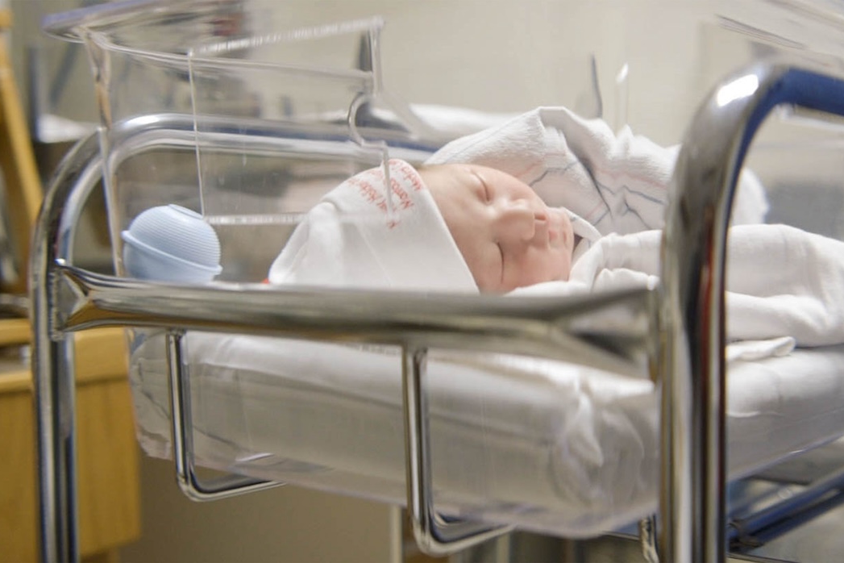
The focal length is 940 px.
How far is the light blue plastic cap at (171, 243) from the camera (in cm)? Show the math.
Edge pixels: (122, 245), (220, 245)
Physical size ~ 6.2 cm
Size in the image = 220 - 122 = 98 px
Distance = focal length * physical size / size in the image = 940 * 6.2 / 98 = 59.5 cm
